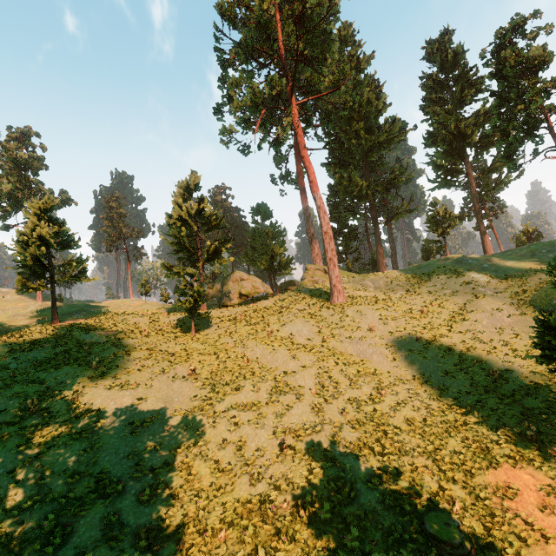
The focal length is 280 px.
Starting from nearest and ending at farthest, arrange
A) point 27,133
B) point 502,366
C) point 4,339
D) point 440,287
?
point 502,366 < point 4,339 < point 440,287 < point 27,133

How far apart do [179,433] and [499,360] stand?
21.0 meters

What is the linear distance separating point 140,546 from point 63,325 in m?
25.1

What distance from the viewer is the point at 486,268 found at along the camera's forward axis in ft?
105

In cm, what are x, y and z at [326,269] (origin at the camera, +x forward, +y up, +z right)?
(4406, 131, 764)

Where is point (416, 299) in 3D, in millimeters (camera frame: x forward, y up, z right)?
(28812, -2206, 14361)

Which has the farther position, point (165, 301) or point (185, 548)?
point (165, 301)

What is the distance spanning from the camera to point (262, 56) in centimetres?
3478

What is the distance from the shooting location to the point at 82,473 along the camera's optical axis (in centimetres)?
1147

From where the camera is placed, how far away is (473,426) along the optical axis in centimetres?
1491

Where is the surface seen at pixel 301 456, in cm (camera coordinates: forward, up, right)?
(1331, -855, 110)

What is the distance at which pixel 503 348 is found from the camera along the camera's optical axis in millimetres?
20344

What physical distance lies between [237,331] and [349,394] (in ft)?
37.7

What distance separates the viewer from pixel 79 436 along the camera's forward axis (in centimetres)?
1316

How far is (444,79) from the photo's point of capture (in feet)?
160

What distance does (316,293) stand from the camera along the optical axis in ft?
112

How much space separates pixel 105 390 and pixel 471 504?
18.6 meters

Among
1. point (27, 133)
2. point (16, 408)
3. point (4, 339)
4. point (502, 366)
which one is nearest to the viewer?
point (16, 408)

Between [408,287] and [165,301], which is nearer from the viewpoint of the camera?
[408,287]

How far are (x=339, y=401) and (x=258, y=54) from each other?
1577 inches

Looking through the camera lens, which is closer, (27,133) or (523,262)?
(523,262)

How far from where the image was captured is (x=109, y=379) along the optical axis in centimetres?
1705

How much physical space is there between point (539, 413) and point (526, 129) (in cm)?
2519
